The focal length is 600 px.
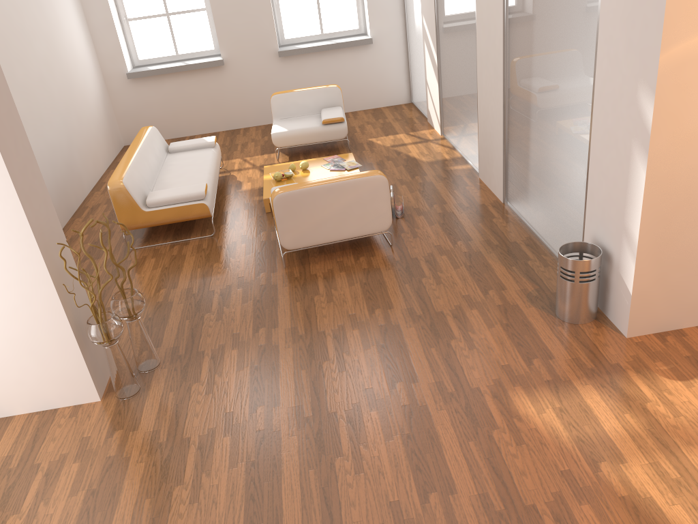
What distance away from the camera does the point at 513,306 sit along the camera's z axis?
13.1 ft

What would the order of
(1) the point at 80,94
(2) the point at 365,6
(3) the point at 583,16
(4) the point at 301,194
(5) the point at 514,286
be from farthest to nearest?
(2) the point at 365,6
(1) the point at 80,94
(4) the point at 301,194
(5) the point at 514,286
(3) the point at 583,16

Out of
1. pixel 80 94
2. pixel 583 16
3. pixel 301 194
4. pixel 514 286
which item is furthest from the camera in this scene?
pixel 80 94

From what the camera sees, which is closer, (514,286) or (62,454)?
(62,454)

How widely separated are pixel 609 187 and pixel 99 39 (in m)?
7.22

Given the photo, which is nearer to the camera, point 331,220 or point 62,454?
point 62,454

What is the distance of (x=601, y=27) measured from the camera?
329cm

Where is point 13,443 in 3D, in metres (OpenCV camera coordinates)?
(-1.89, 1.02, 3.40)

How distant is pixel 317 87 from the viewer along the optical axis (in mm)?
7629

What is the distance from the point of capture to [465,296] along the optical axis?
418cm

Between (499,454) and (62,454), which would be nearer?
(499,454)

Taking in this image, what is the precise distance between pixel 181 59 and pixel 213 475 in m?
7.16

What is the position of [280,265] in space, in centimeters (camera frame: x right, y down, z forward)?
(-56, 3, 491)

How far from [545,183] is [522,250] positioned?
540 millimetres

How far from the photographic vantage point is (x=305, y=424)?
10.7 feet

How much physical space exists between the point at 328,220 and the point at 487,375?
6.09ft

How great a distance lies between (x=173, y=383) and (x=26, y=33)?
4441 millimetres

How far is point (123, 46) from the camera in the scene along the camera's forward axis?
329 inches

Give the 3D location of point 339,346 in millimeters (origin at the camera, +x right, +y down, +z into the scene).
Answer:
(-58, 538, 3835)

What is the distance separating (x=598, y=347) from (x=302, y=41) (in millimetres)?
6767

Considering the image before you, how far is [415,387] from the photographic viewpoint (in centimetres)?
341

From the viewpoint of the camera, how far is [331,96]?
762cm

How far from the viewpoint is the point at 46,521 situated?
2.88 m
